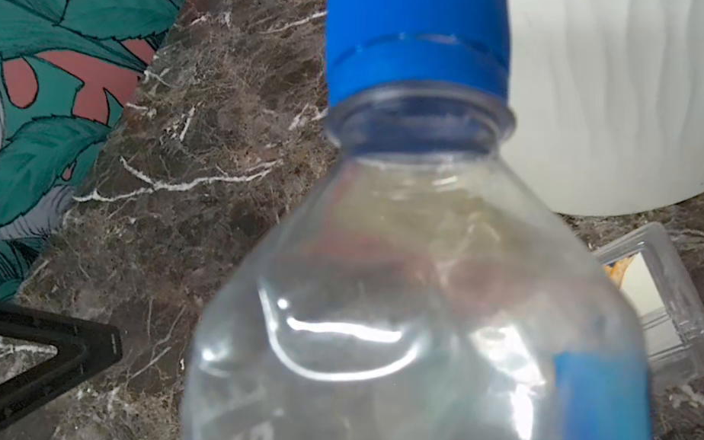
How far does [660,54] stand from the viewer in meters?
0.189

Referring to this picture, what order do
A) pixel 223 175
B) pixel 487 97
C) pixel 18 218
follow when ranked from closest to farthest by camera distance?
pixel 487 97 → pixel 223 175 → pixel 18 218

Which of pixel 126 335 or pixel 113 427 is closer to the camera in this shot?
pixel 113 427

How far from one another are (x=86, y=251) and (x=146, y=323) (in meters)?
0.146

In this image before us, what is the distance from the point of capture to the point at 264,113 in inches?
20.24

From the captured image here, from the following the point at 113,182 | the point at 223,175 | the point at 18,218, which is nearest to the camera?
the point at 223,175

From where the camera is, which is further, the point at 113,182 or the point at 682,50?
the point at 113,182

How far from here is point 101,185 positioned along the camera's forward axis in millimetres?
604

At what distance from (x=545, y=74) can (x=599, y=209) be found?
0.359 feet

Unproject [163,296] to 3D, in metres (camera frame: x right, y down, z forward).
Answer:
(-0.158, 0.065, 0.460)

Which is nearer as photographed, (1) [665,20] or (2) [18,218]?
(1) [665,20]

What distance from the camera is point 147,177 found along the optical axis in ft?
1.852

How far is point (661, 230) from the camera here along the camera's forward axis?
204 mm

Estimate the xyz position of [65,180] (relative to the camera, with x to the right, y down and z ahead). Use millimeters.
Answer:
(-331, -35, 674)

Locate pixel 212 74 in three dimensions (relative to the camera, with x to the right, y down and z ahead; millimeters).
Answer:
(-141, -136, 597)

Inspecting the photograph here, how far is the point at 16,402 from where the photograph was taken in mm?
215

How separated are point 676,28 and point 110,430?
1.454 feet

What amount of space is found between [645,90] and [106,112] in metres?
0.652

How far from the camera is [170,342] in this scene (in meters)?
0.428

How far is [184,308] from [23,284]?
0.842ft

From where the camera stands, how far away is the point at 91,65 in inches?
27.14

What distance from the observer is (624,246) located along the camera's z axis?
0.206 m

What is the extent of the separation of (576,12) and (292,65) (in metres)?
0.378
